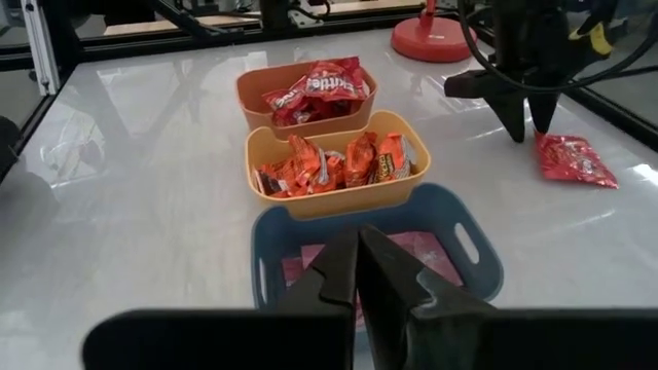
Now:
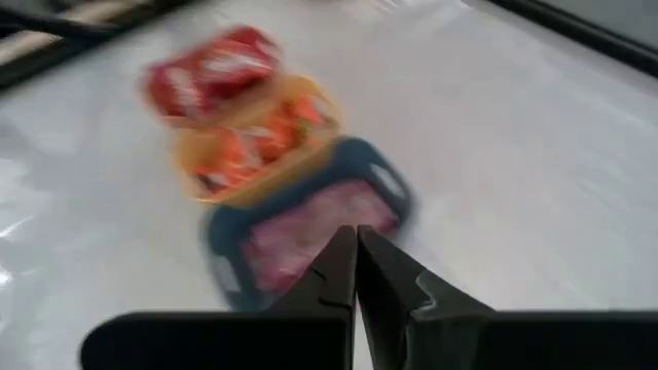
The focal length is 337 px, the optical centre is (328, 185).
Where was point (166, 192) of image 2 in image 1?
[217, 182]
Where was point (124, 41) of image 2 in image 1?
[228, 47]
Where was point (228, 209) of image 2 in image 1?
[278, 211]
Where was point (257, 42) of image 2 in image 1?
[357, 71]
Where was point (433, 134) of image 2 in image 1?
[514, 214]
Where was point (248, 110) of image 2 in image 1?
[328, 130]
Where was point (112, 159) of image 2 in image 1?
[178, 137]
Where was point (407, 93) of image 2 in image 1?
[492, 167]
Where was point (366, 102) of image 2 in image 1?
[446, 162]
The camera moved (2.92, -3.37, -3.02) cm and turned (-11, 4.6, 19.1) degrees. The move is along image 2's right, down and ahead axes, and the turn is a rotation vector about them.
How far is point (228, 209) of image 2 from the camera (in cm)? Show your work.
Match in image 1: (278, 211)
Lens distortion: small
With the camera's turn undone = (278, 211) rotated by (11, -4.6, -19.1) degrees = (251, 167)
Parallax in y = 167 - 209 = -42 px
Pixels from centre = 167 - 185 = -18 px
Depth = (focal length * move down - pixels from centre * move ahead) / parallax = (337 * (-3.37) - (-18) * (-3.02)) / (-42) = (-1135.69 - 54.36) / (-42) = -1190.05 / (-42) = 28.3 cm
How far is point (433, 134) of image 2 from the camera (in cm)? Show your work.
Match in image 1: (514, 214)
Lens distortion: small
With the camera's turn undone = (514, 214) rotated by (11, -4.6, -19.1) degrees = (472, 93)
Parallax in y = 93 - 134 = -41 px
Pixels from centre = 93 - 185 = -92 px
Depth = (focal length * move down - pixels from centre * move ahead) / parallax = (337 * (-3.37) - (-92) * (-3.02)) / (-41) = (-1135.69 - 277.84) / (-41) = -1413.53 / (-41) = 34.5 cm
